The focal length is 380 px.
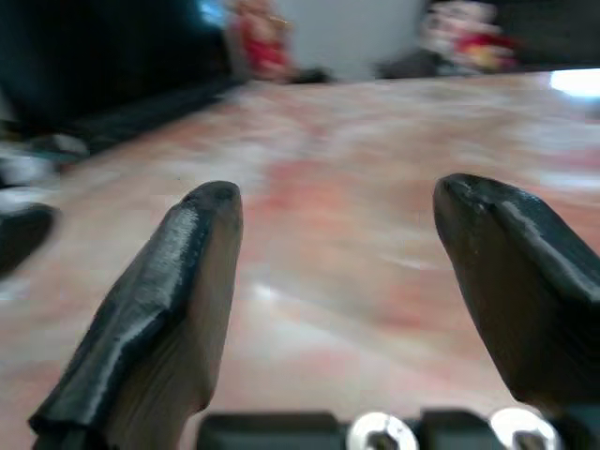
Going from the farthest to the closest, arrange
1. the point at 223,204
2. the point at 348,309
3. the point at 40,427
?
the point at 348,309, the point at 223,204, the point at 40,427

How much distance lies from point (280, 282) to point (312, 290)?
28 millimetres

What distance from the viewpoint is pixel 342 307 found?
0.25m

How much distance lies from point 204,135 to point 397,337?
711 mm

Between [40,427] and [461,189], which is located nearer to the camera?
[40,427]

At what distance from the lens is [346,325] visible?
0.24m

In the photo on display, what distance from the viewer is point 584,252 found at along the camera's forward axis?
0.06 m

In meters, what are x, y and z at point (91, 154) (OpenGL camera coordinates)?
(-0.484, 0.153, -0.890)

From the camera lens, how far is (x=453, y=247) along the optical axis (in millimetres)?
88

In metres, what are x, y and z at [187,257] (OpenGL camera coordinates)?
(-0.018, -0.006, -0.062)

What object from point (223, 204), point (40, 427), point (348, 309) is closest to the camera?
point (40, 427)

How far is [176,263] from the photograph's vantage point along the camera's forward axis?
0.199 ft

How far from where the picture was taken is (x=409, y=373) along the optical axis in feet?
0.64

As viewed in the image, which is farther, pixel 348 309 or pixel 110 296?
pixel 348 309

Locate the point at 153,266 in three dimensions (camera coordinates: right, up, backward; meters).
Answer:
(-0.023, -0.007, -0.060)

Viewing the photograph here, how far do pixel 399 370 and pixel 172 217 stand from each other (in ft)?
0.55

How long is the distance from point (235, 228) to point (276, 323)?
17.4 cm

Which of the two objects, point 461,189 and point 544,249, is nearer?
point 544,249

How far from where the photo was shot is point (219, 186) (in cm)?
9.2

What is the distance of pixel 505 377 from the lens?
0.232 feet

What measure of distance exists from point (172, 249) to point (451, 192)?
0.201 ft

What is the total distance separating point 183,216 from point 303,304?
20.1 centimetres

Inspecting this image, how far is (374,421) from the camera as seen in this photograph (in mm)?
55
